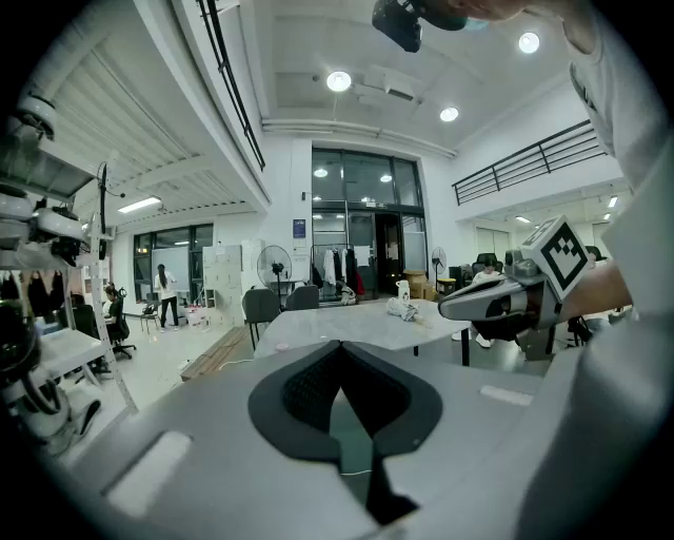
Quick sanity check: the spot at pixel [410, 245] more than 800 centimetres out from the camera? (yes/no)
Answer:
no
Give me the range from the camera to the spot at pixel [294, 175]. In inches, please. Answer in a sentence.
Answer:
The depth of the spot at pixel [294, 175] is 140.0 inches.
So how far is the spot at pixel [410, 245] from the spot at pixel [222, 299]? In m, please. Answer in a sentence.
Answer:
The estimated distance from the spot at pixel [222, 299] to the spot at pixel [410, 245] is 5.030 metres.
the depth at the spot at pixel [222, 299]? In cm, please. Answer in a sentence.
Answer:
Measured from the camera, the spot at pixel [222, 299] is 283.8 centimetres away.
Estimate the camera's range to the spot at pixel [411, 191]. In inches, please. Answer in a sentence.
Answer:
The estimated depth of the spot at pixel [411, 191] from the camera is 181.5 inches.
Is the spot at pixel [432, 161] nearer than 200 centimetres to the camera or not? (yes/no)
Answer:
no
